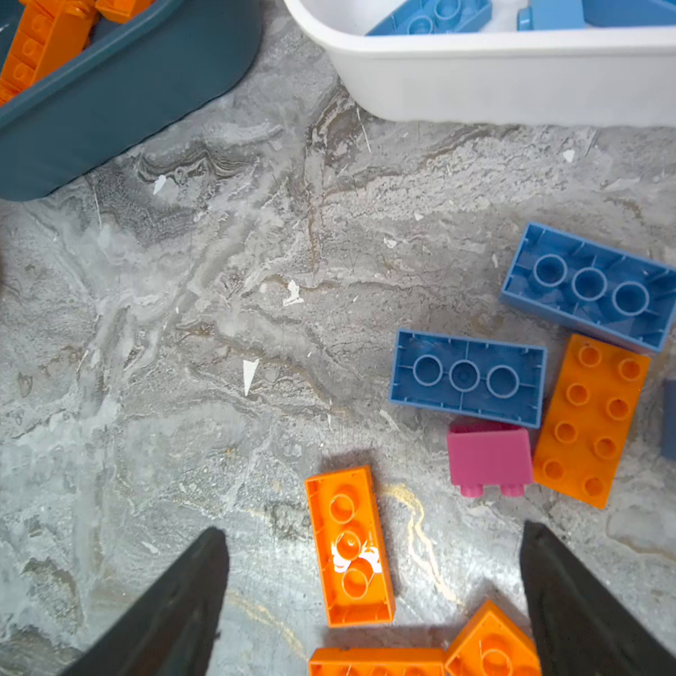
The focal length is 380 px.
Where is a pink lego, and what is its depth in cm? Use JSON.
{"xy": [488, 447], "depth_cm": 15.2}
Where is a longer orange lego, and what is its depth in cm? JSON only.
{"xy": [352, 561], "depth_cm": 18.3}
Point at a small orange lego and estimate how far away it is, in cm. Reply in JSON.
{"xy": [492, 649], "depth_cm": 16.1}
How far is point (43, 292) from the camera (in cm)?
25.8
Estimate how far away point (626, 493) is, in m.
0.17
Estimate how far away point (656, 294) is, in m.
0.15
